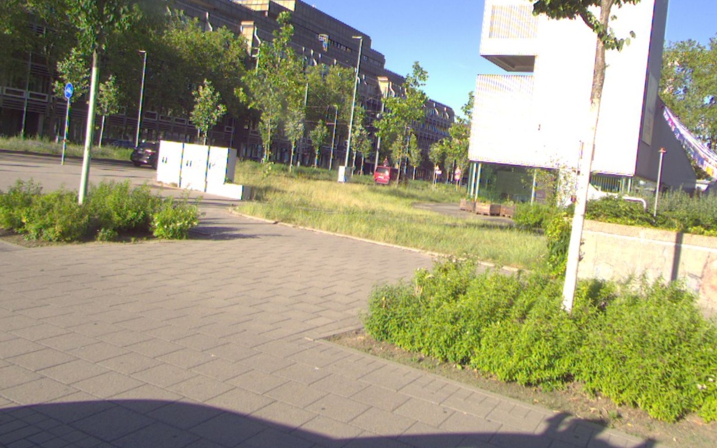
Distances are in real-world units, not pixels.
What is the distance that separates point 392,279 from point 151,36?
5132 millimetres

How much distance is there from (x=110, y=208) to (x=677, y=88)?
82265mm

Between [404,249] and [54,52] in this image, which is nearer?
[404,249]

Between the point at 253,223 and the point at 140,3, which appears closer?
the point at 140,3

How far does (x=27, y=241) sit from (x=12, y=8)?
5612cm

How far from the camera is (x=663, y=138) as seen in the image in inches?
1456

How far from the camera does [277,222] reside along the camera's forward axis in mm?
12108

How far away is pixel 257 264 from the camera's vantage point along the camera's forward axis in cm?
767

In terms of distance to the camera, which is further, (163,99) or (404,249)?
(163,99)

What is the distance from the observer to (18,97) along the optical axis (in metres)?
67.2

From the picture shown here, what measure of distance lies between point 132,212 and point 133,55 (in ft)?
203

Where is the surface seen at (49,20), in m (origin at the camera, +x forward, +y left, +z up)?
(65.62, 32.19, 20.69)

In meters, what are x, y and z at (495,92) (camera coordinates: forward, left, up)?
(34.36, -7.97, 7.38)

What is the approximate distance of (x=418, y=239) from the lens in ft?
36.5

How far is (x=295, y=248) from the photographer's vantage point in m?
9.08

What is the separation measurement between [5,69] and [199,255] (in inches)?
2278

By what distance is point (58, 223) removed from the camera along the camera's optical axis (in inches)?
308

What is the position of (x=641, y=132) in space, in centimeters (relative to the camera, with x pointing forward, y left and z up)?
(3032, -1480, 456)

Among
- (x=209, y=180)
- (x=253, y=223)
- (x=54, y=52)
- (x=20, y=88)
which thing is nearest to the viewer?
(x=253, y=223)

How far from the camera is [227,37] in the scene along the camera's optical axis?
79.8 metres

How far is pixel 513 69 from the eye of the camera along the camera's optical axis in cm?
3772

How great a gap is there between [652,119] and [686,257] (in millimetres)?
27806

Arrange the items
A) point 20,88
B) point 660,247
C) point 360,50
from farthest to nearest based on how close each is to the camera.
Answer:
point 20,88, point 360,50, point 660,247
